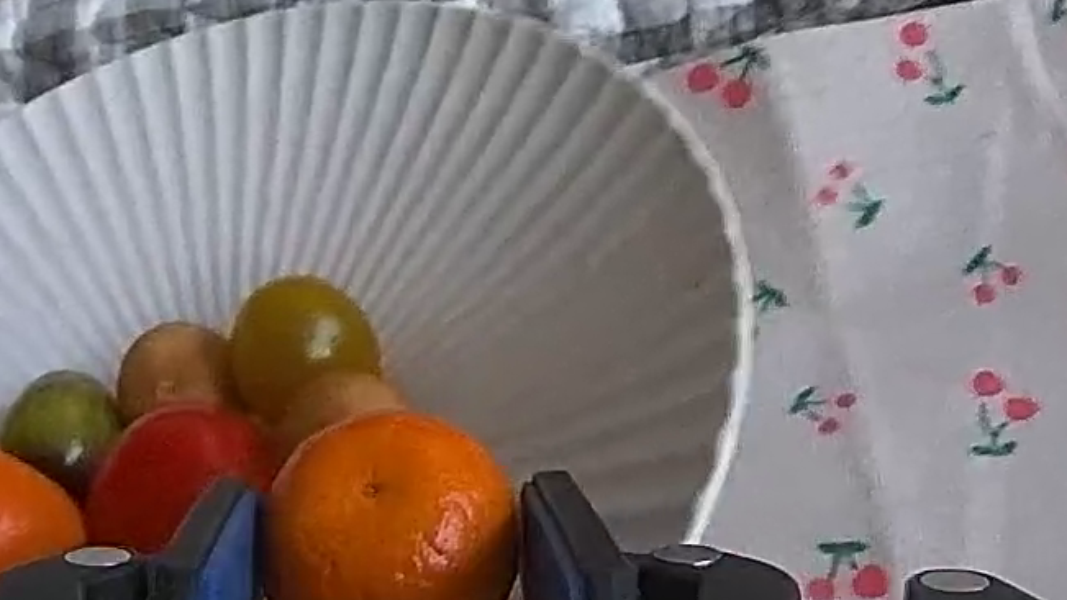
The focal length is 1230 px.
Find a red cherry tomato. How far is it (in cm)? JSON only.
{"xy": [158, 469], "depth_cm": 20.5}
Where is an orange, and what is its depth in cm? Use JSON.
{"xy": [385, 522], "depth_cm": 12.5}
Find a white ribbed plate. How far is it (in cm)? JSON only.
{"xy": [540, 240], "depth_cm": 23.1}
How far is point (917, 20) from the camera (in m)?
0.24
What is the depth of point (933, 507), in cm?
18.9
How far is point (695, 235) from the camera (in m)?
0.20
